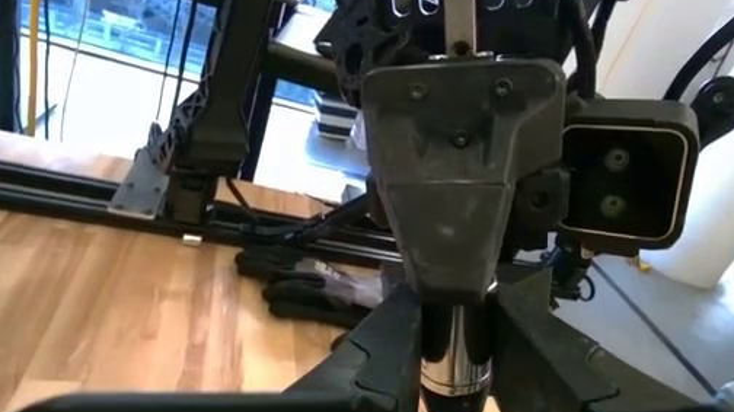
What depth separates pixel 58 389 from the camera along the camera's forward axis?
383 mm

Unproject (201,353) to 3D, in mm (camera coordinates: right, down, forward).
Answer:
(-157, 141, 456)

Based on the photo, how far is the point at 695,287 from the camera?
3.089 metres

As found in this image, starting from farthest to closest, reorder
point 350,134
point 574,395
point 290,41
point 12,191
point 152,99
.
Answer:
1. point 350,134
2. point 152,99
3. point 290,41
4. point 12,191
5. point 574,395

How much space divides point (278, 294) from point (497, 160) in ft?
1.494

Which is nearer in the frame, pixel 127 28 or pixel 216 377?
pixel 216 377

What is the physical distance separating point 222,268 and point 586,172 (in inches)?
18.98

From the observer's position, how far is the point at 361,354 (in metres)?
0.070

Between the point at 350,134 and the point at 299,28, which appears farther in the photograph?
the point at 350,134

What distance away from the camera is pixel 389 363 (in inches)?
2.62

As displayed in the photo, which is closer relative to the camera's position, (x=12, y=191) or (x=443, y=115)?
(x=443, y=115)

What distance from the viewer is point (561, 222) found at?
184mm

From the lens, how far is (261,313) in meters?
0.528

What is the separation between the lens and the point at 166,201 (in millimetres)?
587

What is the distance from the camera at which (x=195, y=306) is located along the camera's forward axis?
0.506 metres

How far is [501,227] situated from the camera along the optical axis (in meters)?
0.100

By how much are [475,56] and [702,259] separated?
369.8 centimetres

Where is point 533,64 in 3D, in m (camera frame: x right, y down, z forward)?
(0.044, -0.037, 0.123)

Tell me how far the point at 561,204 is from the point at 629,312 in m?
2.739

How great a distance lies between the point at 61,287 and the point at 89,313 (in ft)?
0.148

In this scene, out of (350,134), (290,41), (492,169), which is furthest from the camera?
(350,134)

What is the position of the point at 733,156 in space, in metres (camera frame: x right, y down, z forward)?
(2.278, -0.311, 2.760)

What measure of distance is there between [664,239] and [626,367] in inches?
5.09
